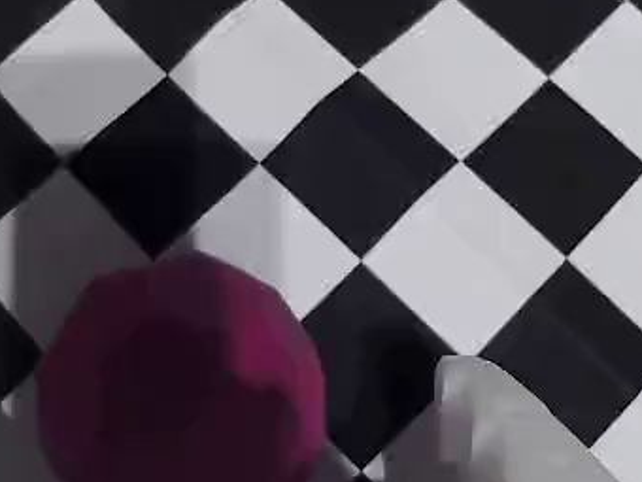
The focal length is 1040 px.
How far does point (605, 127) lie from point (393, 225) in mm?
35

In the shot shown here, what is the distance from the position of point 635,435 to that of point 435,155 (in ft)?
0.16

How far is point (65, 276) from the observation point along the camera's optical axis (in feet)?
0.47

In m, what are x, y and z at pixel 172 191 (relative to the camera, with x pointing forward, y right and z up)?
(0.146, -0.021, 0.007)

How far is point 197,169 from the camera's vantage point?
0.482 ft

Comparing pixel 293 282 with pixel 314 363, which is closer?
pixel 314 363

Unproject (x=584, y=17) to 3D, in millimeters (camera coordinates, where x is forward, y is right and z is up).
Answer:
(154, 41, 34)

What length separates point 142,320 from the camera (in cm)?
11.0

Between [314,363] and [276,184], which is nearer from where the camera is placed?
[314,363]

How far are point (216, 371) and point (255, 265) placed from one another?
0.119 ft

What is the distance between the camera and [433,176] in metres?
0.15

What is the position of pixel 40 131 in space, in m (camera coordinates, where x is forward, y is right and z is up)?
(0.149, -0.042, 0.016)

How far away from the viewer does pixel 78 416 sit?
10.8 centimetres

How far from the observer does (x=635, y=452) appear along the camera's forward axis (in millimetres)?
132

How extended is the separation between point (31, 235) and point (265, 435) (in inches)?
2.15

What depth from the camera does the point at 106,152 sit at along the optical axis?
148 mm

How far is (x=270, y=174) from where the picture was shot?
14.7cm

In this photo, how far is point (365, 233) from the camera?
14.3 cm

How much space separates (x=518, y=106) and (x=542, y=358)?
0.04 metres

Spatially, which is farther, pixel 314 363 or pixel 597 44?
pixel 597 44

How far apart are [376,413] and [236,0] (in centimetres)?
6.6
